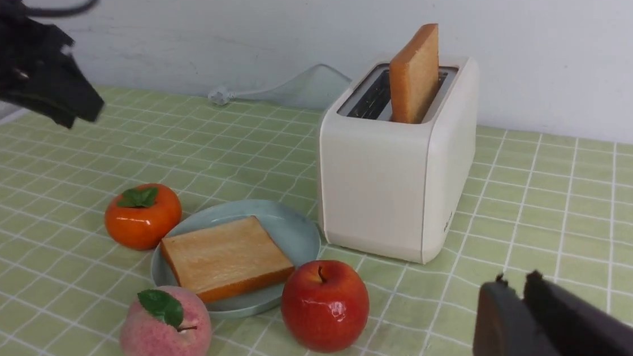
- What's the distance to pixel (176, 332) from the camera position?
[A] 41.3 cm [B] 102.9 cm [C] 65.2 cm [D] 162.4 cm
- A
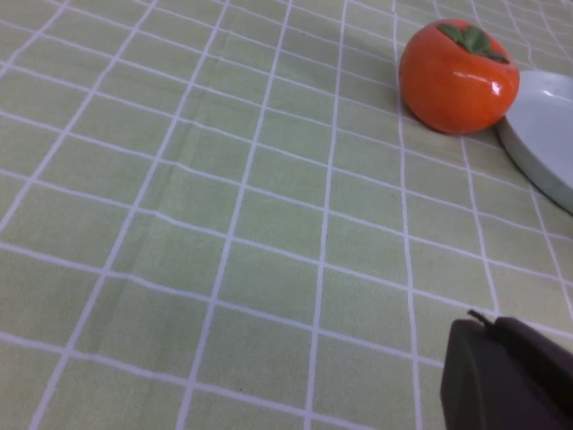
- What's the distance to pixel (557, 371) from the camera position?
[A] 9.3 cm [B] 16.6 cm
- A
